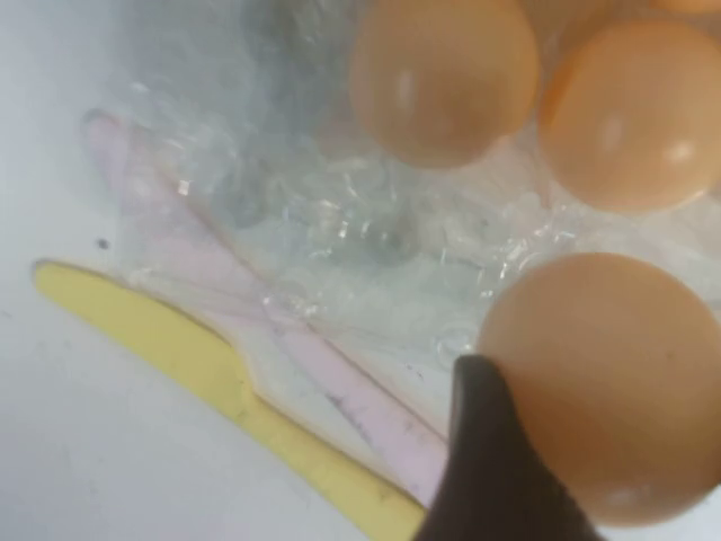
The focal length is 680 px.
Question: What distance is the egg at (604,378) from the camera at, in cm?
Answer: 11.0 cm

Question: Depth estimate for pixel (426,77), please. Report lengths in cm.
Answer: 14.4 cm

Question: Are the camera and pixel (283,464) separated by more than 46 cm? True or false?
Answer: False

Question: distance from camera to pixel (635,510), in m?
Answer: 0.109 m

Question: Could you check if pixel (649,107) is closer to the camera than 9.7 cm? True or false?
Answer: False

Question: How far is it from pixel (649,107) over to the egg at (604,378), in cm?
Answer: 6.3 cm

